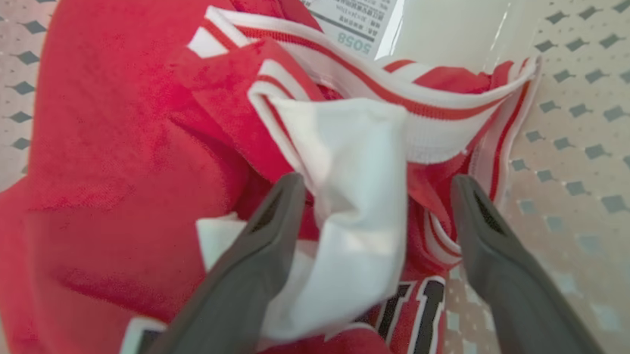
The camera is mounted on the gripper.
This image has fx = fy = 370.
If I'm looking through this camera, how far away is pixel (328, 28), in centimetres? 17.0 centimetres
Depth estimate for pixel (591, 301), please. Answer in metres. 0.099 metres
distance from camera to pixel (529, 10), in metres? 0.160 metres
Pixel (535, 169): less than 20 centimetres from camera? Yes
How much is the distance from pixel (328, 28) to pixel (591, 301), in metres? 0.148 metres
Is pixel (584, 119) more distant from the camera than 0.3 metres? No
